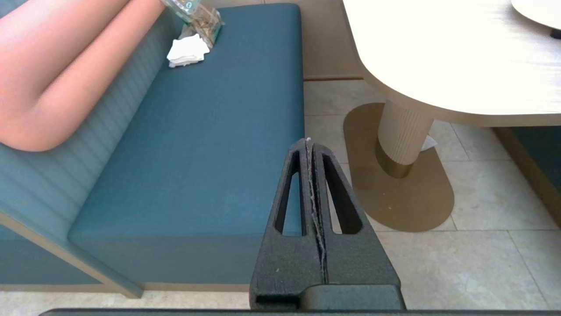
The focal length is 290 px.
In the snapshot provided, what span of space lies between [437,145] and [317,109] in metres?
0.600

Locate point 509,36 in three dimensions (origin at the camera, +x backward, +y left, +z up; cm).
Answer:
(-45.7, -37.0, 20.1)

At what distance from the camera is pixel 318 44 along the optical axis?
4.933ft

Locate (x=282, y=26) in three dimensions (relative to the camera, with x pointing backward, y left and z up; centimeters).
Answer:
(-113.8, -1.4, 53.6)

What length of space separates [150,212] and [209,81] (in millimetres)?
482

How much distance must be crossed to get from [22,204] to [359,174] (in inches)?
42.04

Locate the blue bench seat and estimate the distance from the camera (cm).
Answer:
(210, 145), 72.8 cm

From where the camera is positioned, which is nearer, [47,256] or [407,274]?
[47,256]

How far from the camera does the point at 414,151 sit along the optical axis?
1.082 metres

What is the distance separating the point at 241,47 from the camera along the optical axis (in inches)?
41.60

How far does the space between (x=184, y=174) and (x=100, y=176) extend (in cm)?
21.2

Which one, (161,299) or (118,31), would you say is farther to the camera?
(161,299)

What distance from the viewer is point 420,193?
1137 mm

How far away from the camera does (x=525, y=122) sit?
0.346m

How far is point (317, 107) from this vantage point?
1515 mm

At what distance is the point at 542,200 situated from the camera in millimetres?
1091

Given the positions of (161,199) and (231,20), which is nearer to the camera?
(161,199)

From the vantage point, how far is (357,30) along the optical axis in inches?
19.53
